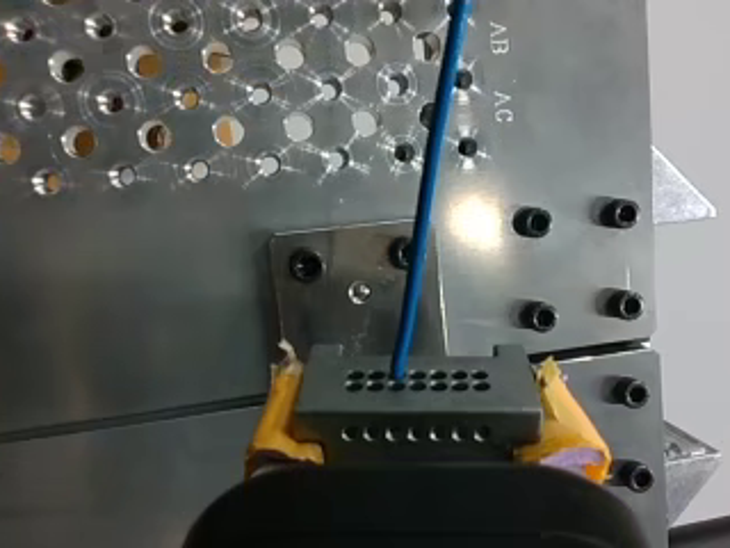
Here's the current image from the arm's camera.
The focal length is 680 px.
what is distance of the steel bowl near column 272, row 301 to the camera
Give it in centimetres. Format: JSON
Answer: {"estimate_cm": null}
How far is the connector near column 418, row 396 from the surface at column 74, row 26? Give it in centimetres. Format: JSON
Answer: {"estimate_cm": 14.5}
